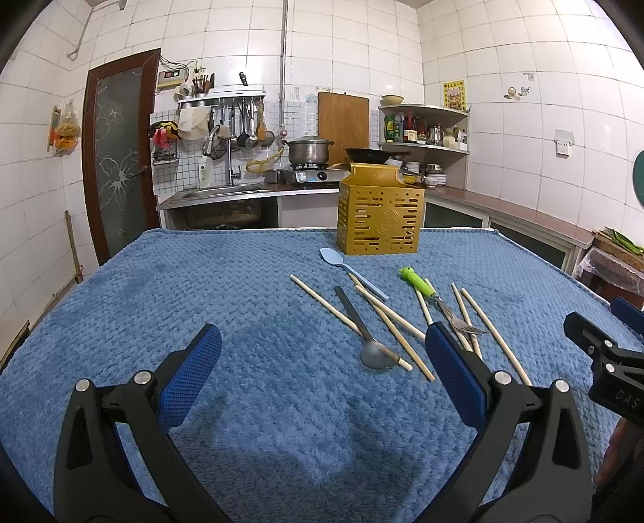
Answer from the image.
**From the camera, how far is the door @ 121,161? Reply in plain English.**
1.247 m from the camera.

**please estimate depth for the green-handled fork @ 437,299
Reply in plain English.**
It's about 0.301 m away.

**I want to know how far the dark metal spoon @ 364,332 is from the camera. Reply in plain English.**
0.253 m or so.

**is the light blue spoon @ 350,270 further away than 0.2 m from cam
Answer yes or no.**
Yes.

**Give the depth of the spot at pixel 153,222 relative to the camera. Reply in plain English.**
I'd say 1.500 m.

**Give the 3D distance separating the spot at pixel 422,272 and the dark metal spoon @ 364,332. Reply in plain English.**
It's about 0.194 m.

